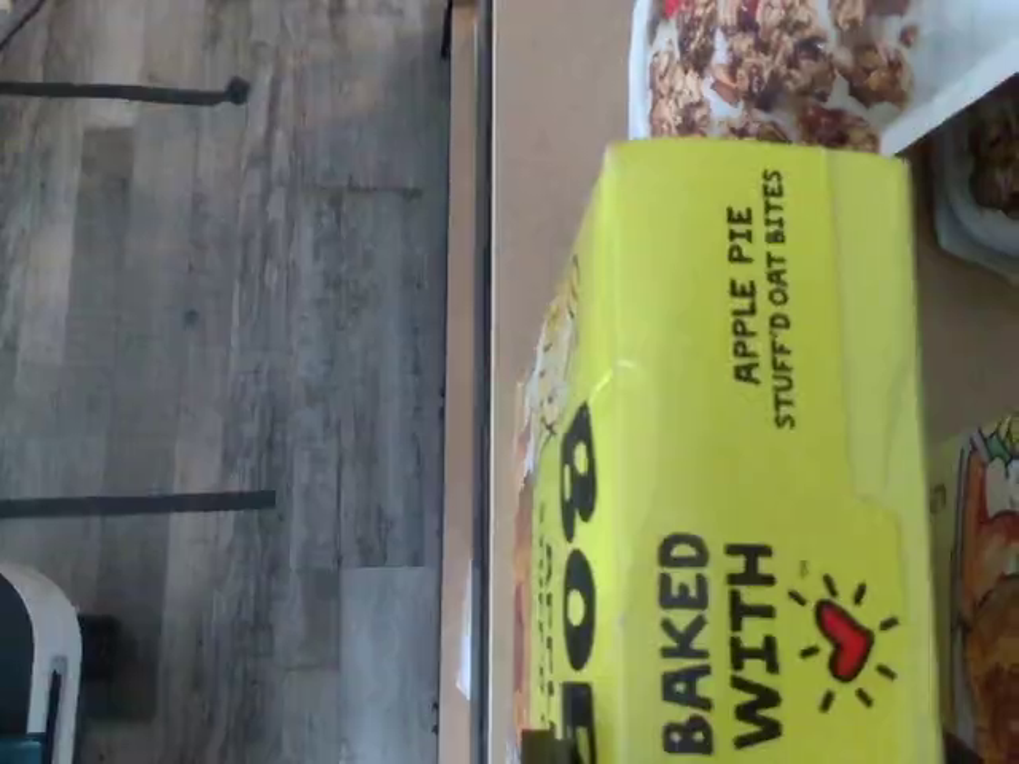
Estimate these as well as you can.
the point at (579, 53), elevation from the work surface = 0.0 cm.
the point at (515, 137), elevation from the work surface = 0.0 cm.
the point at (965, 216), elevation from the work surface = 1.9 cm.
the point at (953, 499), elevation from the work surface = 2.9 cm.
